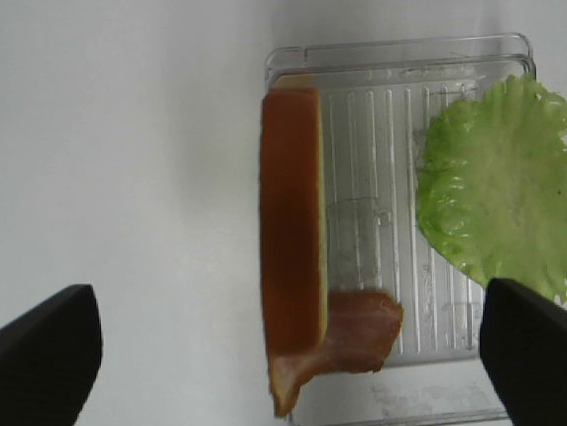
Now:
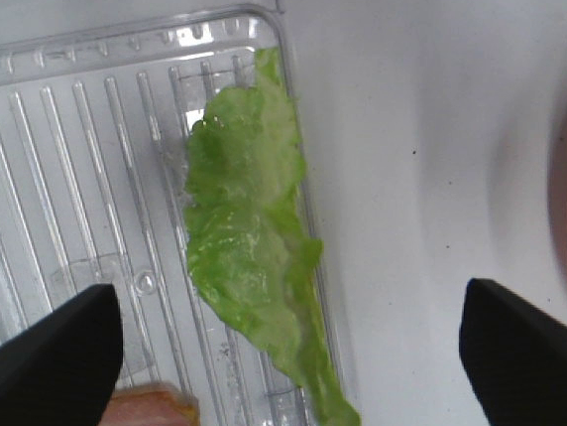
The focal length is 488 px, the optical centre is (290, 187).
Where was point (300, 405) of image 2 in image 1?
[468, 314]
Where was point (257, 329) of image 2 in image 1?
[456, 254]
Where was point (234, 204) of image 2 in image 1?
[454, 171]
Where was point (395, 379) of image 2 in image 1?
hidden
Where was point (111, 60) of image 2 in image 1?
[391, 79]
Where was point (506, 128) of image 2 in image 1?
out of view
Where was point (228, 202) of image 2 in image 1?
[450, 170]
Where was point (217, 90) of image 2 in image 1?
[448, 103]
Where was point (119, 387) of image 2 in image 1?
[354, 288]
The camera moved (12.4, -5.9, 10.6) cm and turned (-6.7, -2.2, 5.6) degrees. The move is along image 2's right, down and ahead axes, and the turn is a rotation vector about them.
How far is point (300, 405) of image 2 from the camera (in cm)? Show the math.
In image 1: (468, 314)
Lens distortion: small
With the camera's turn undone = (468, 314) rotated by (6.7, 2.2, -5.6) degrees = (494, 238)
Parallax in x = 494 - 300 = 194 px
Pixels from centre = 494 - 290 = 204 px
Depth = (focal length × move right - pixels from centre × move ahead) / parallax = (488 × 12.4 - 204 × 10.6) / 194 = (6051.2 - 2162.4) / 194 = 3888.8 / 194 = 20.0 cm
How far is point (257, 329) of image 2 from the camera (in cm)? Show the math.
In image 1: (456, 254)
Lens distortion: small
With the camera's turn undone = (456, 254) rotated by (6.7, 2.2, -5.6) degrees = (479, 180)
Parallax in x = 479 - 257 = 222 px
Pixels from centre = 479 - 290 = 189 px
Depth = (focal length × move right - pixels from centre × move ahead) / parallax = (488 × 12.4 - 189 × 10.6) / 222 = (6051.2 - 2003.4) / 222 = 4047.8 / 222 = 18.2 cm
